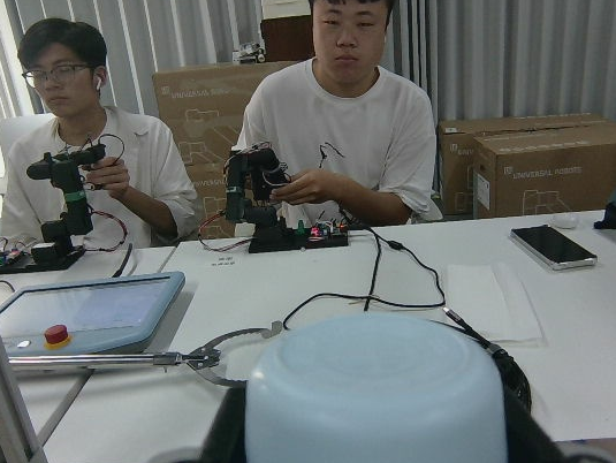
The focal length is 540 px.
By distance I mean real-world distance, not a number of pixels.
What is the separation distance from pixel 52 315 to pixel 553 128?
273.6 centimetres

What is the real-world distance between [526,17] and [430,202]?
211.4cm

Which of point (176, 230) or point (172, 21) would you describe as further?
point (172, 21)

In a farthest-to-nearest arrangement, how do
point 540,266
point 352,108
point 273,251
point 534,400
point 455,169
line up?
point 455,169, point 352,108, point 273,251, point 540,266, point 534,400

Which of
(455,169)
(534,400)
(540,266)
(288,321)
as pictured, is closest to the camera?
(534,400)

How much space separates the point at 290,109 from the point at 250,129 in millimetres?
131

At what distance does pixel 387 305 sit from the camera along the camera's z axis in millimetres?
823

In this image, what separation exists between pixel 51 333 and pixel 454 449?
2.429 ft

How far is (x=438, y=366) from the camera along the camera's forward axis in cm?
11.6

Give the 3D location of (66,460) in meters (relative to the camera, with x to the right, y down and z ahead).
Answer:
(-0.262, 0.248, 0.595)

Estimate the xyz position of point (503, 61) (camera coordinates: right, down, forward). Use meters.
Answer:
(1.154, -1.003, 3.097)

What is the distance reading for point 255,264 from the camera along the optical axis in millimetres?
1007

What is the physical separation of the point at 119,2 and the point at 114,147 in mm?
1997

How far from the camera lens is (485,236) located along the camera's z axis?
3.335 feet

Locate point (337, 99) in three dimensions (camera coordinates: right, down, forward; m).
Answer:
(0.075, -0.332, 1.336)

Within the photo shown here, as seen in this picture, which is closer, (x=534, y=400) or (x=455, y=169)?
(x=534, y=400)

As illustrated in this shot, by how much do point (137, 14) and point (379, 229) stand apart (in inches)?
98.72

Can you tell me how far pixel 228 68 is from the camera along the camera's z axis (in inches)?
105.46

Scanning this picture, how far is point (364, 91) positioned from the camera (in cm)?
133.3

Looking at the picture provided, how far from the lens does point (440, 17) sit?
3009mm

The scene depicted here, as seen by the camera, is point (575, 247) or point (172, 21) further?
point (172, 21)

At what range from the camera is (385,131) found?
1368mm

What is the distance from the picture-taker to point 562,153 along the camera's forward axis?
2463 mm
